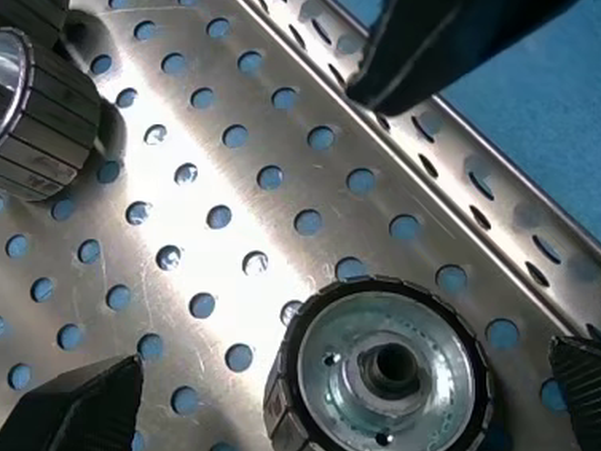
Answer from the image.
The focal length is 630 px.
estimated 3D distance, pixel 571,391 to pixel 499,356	0.9 inches
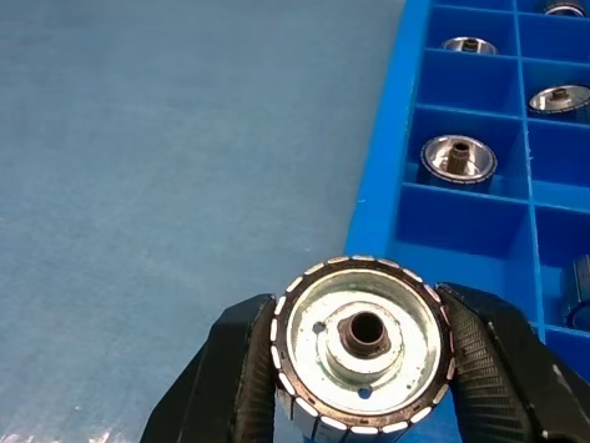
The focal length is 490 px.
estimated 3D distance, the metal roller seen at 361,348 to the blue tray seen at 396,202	3.6 inches
